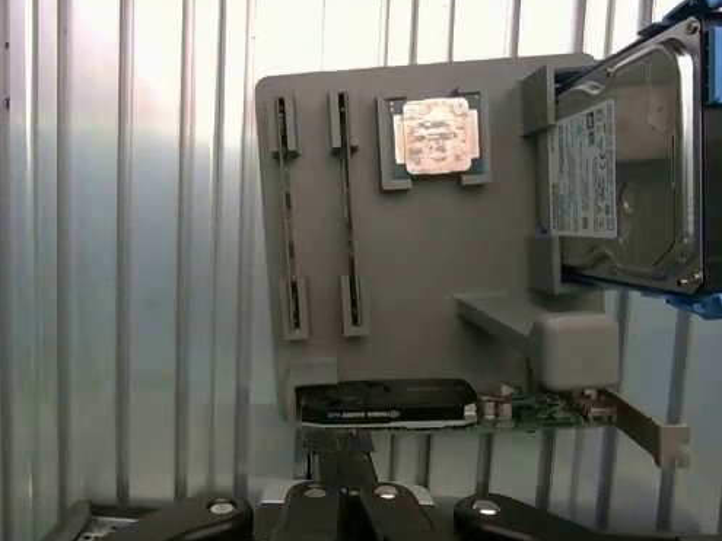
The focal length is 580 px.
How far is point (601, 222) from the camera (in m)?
0.268
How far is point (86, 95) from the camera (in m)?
0.362
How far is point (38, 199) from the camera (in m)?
0.368
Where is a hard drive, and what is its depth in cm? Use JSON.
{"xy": [643, 165], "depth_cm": 23.1}
